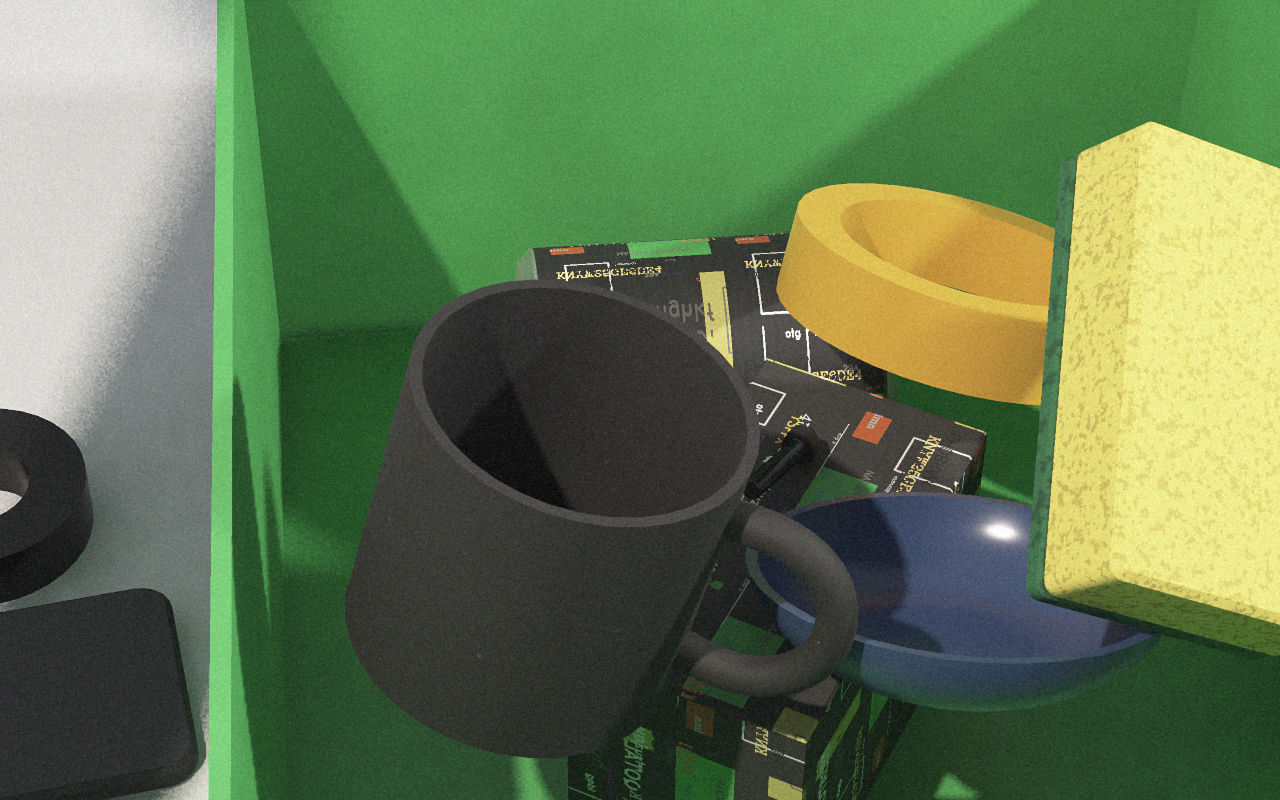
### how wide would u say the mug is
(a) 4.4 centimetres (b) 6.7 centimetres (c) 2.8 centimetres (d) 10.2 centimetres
d

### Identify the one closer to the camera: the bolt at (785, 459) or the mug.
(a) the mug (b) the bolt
a

